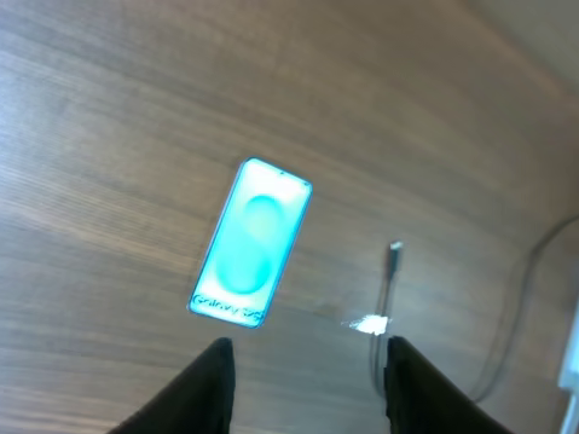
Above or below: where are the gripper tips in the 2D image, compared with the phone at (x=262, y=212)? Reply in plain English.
The gripper tips appear below the phone at (x=262, y=212) in the 2D image.
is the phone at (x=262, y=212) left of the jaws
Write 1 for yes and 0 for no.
1
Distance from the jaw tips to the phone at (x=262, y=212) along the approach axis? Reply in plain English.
Only counting the approach direction, the phone at (x=262, y=212) is forward of the fingertip plane by 254 millimeters.
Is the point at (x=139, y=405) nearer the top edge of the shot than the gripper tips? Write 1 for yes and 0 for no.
0.
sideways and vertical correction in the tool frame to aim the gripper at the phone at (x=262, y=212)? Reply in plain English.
Aligning the claw with the phone at (x=262, y=212) in gripper coordinates takes 47 millimeters left and 80 millimeters down.
